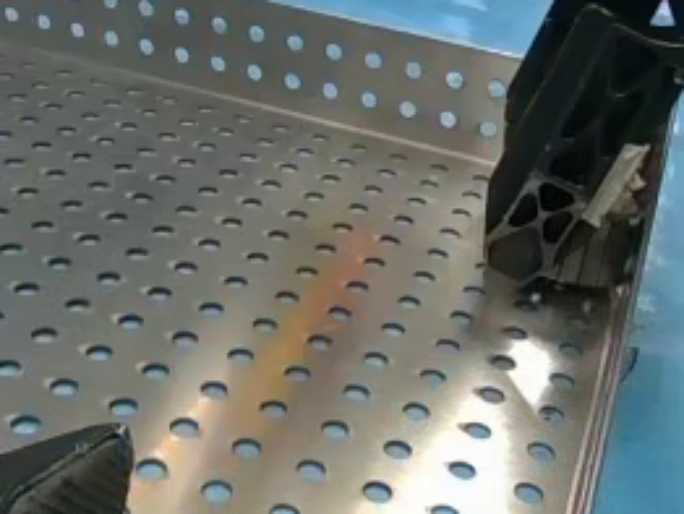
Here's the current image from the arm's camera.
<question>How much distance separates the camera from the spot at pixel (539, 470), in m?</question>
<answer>The camera is 0.234 m from the spot at pixel (539, 470).</answer>
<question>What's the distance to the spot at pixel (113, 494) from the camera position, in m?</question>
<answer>Estimated at 0.098 m.</answer>
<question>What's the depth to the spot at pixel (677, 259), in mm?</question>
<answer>About 328 mm.</answer>
